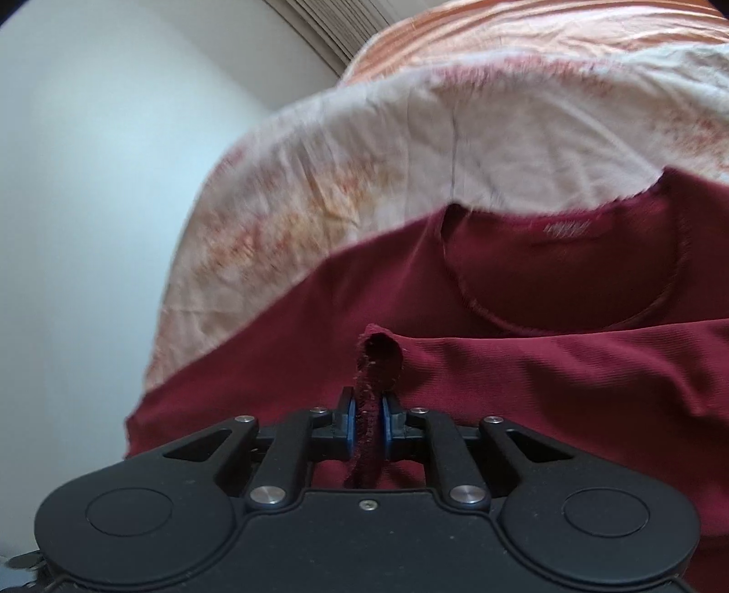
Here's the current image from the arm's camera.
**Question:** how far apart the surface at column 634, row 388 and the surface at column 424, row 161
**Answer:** 0.241 m

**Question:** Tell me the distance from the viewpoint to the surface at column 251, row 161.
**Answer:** 0.411 m

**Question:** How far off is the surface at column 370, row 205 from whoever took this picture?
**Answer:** 0.293 m

